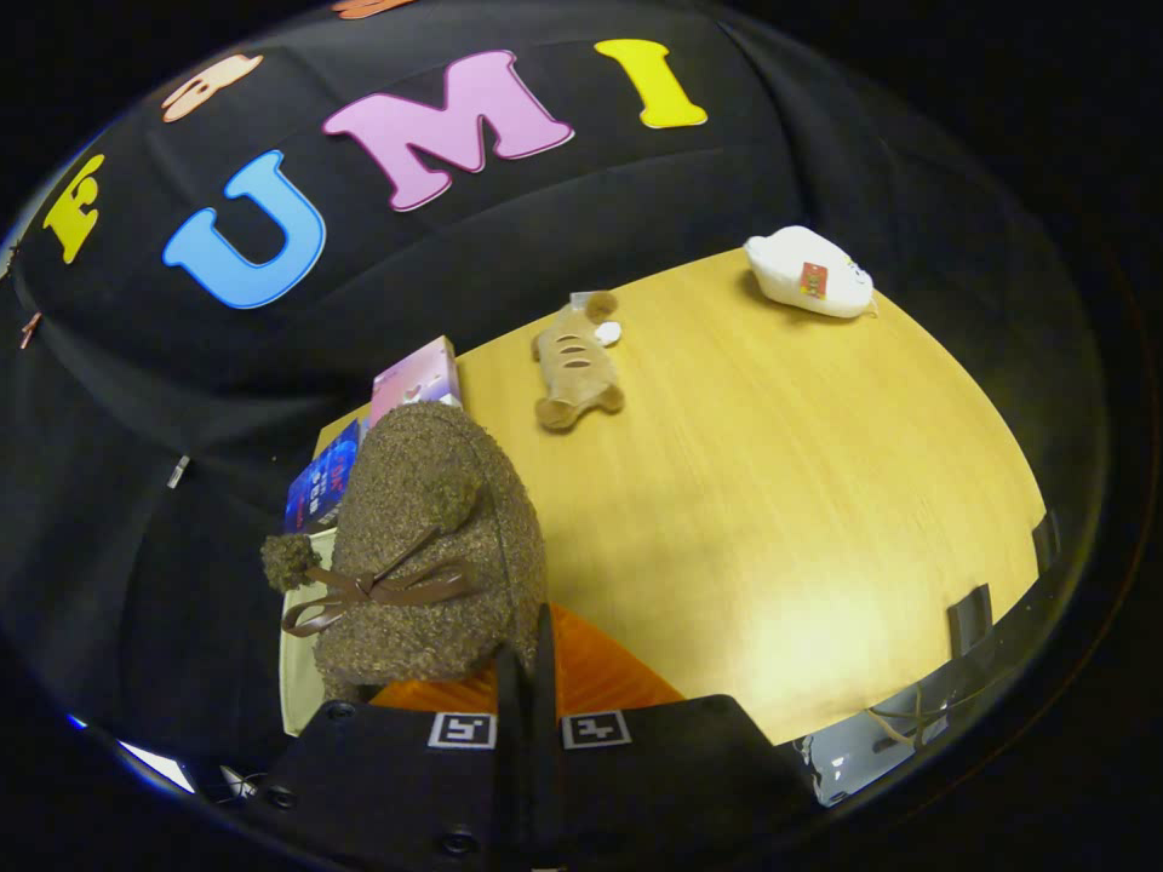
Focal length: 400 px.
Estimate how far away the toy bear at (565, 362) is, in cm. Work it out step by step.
Physical size: about 10.0 cm
Opposite edges: (538, 365), (611, 359)
Size in the image = sqrt((611 - 538)^2 + (365 - 359)^2) = 73 px
Depth = focal length * physical size / size in the image = 400 * 10.0 / 73 = 54.8 cm
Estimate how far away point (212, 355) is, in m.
0.661
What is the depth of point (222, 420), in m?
0.794
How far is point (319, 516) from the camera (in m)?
0.594
